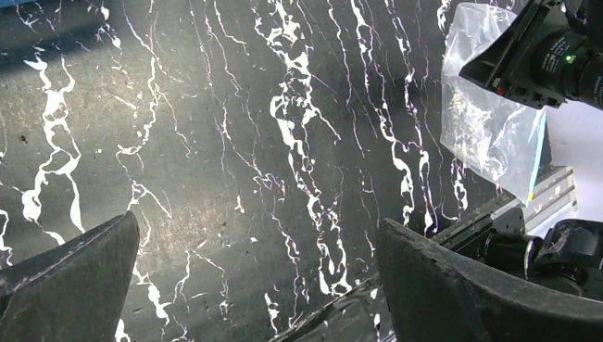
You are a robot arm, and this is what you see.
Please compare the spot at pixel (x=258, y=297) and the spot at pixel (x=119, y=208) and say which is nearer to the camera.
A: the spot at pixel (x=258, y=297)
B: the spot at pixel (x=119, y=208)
B
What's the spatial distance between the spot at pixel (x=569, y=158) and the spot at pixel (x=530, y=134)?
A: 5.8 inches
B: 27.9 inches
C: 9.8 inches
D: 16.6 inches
C
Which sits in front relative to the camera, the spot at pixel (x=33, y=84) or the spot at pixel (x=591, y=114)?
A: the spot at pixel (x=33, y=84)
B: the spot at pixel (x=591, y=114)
A
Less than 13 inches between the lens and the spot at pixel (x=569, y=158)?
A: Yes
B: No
B
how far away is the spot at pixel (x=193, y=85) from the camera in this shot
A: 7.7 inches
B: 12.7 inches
B
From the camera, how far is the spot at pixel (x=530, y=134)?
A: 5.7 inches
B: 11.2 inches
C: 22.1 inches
C
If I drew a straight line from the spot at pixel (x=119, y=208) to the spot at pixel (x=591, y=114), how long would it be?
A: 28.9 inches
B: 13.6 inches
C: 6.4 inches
A
